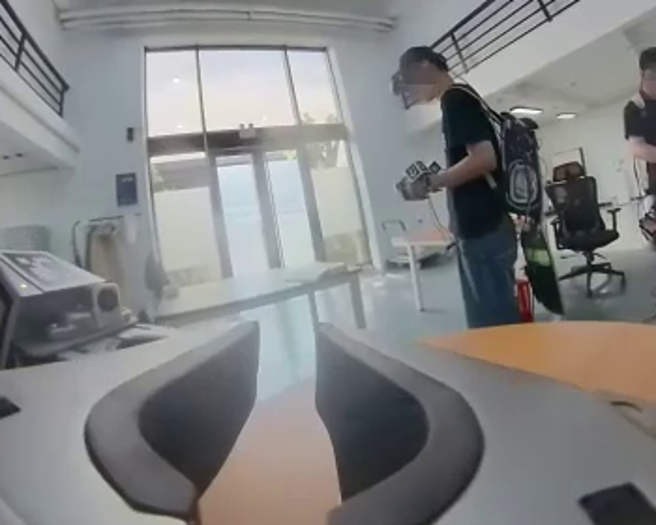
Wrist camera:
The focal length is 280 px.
closer: point (193,119) or point (70,169) ... point (70,169)
Euclidean point (193,119)–point (390,285) ... 5.23 m
distance from camera to point (255,177) ... 5.80 m
camera-to-point (514,349) distance ... 0.85 m
point (355,132) / point (70,169) distance ... 6.28 m
point (75,89) → point (514,349) length ... 7.09 m
less depth (point (75,89) vs point (355,132)) ... point (75,89)
